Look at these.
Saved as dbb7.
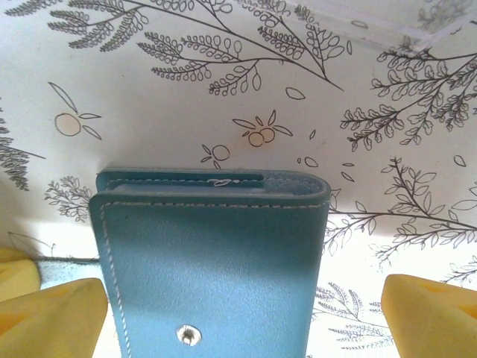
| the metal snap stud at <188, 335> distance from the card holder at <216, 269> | 31 mm |
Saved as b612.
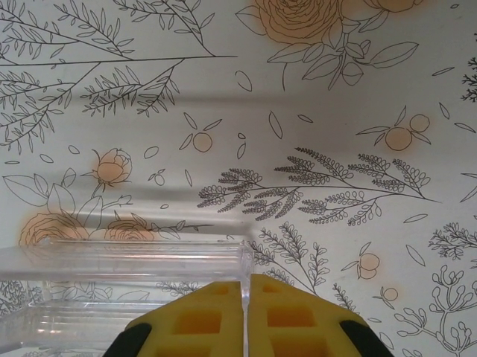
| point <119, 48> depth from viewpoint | 134 mm |
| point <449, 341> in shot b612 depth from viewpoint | 144 mm |
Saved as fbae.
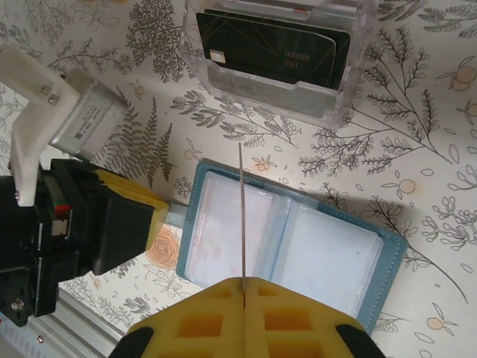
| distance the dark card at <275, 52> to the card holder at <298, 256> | 139 mm |
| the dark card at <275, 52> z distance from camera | 167 mm |
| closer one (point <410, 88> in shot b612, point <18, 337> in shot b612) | point <410, 88> in shot b612 |
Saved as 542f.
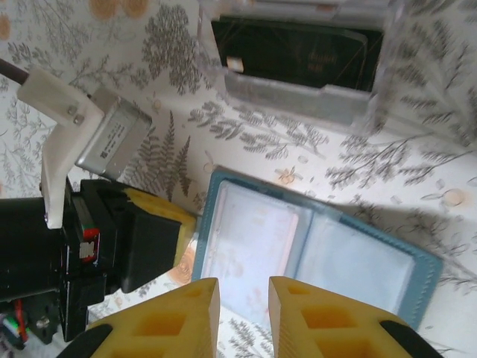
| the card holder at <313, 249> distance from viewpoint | 192 mm |
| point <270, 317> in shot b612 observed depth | 71 mm |
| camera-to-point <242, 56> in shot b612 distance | 130 mm |
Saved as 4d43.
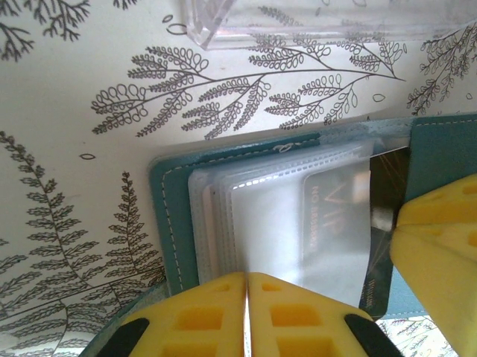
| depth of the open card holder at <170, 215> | 86 mm |
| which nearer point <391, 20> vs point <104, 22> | point <104, 22> |
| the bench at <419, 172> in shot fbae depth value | 178 mm |
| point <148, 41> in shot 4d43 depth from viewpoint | 71 mm |
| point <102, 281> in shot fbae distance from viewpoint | 306 mm |
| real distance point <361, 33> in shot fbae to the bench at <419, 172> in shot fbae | 91 mm |
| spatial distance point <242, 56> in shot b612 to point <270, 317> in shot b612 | 107 mm |
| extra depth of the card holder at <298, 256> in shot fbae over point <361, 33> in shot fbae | 72 mm |
